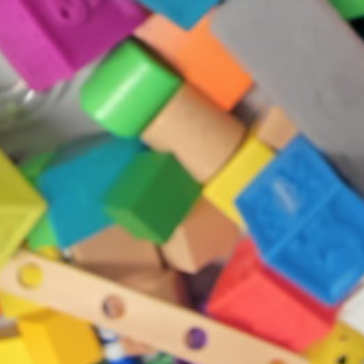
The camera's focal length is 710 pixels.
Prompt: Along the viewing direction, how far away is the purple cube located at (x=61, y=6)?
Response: 344 millimetres from the camera.

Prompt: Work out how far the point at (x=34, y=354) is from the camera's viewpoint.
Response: It's 460 millimetres away.

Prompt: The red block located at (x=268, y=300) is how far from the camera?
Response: It's 388 millimetres away.

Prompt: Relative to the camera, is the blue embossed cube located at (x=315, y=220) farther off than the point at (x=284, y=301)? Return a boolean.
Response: False

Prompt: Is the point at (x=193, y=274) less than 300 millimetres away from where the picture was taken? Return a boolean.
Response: False

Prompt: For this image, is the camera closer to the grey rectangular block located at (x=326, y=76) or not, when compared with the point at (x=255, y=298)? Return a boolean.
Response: True

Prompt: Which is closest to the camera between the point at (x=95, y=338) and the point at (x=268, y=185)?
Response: Closer: the point at (x=268, y=185)

